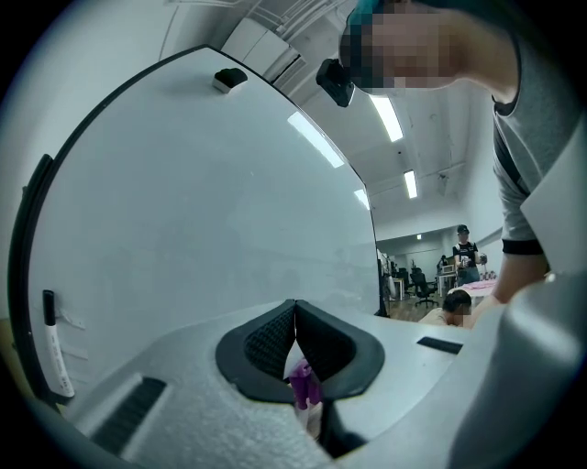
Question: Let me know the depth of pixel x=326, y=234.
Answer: 0.409 m

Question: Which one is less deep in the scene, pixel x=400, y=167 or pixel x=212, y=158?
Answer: pixel x=212, y=158

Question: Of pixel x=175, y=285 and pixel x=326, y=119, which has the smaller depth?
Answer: pixel x=175, y=285

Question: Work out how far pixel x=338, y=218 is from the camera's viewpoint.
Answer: 0.493 m

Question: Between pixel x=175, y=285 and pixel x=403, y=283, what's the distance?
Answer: 5.390 m

